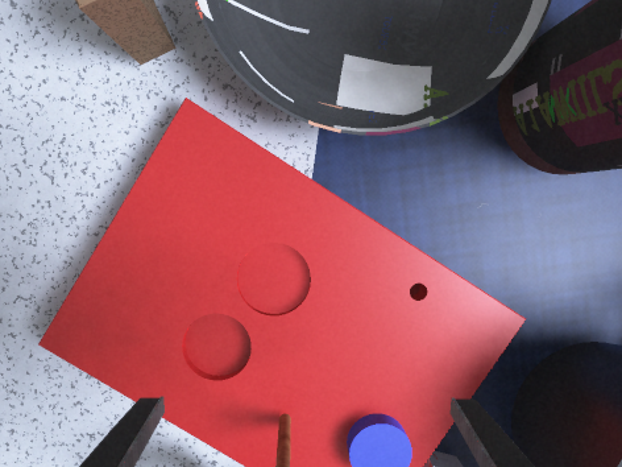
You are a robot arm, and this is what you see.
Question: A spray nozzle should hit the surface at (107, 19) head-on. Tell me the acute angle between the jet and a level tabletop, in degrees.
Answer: 0 deg

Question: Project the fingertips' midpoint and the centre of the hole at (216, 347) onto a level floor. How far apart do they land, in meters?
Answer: 0.039 meters

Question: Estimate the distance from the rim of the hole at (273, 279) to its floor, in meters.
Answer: 0.004 meters

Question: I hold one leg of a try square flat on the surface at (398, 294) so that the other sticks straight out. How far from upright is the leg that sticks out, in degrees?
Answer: 0 deg

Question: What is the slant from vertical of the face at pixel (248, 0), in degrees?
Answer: 53 deg

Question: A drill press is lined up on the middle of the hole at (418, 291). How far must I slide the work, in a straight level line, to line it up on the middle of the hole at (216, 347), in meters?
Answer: 0.092 meters

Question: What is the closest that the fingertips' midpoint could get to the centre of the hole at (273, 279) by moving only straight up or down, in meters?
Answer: 0.026 meters

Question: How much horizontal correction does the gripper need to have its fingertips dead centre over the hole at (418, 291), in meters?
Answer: 0.054 meters

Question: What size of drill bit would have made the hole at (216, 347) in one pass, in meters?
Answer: 0.031 meters

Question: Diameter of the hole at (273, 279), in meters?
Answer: 0.032 meters

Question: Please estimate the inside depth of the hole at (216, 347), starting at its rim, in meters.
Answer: 0.006 meters

